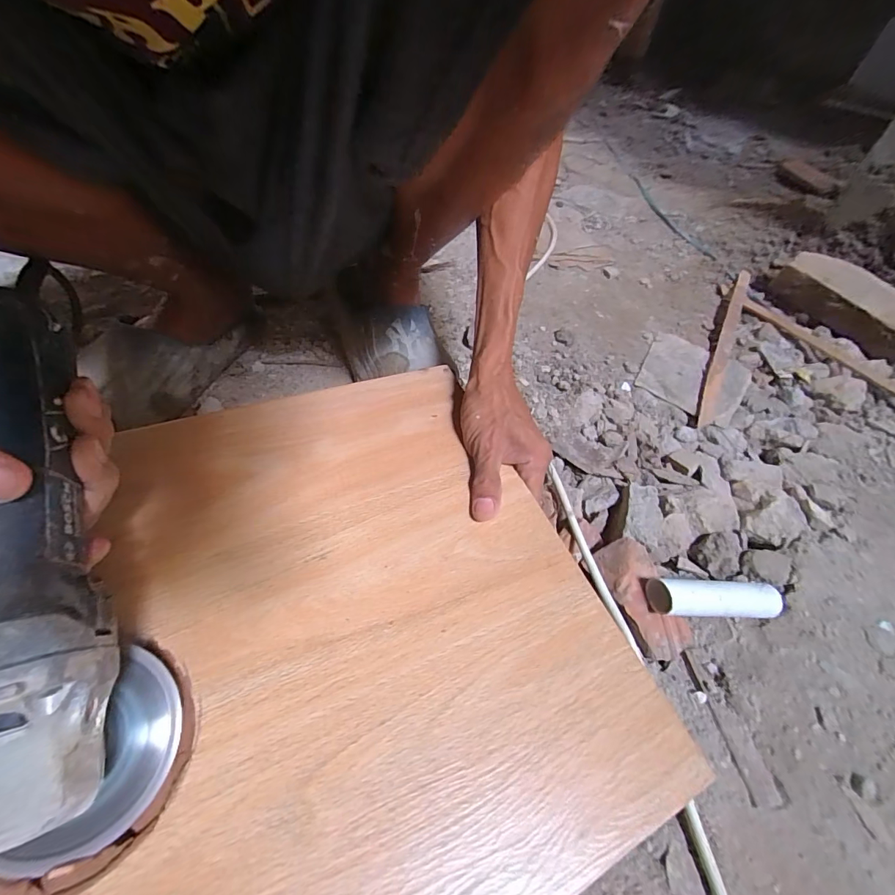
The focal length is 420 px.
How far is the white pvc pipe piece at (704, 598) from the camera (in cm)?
38.3
